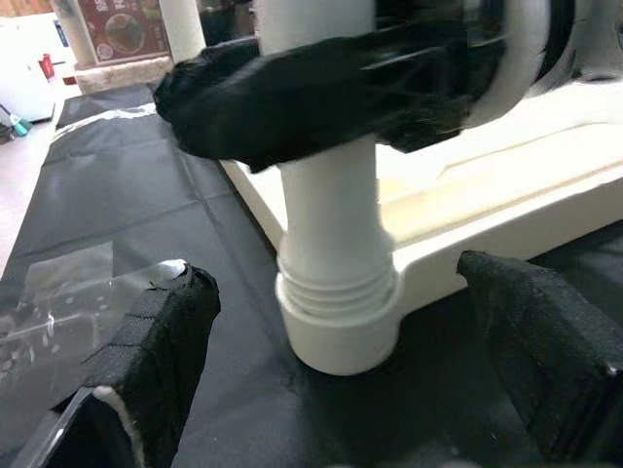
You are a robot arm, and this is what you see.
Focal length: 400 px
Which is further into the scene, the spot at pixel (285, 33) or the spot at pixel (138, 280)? Probably the spot at pixel (138, 280).
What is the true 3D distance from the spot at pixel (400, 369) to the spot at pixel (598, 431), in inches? About 5.1 inches, straight-line.
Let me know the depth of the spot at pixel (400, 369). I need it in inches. It's 7.3 inches away.
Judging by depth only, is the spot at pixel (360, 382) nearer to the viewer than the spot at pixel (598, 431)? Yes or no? no
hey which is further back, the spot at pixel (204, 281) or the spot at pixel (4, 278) The spot at pixel (4, 278) is the more distant one.
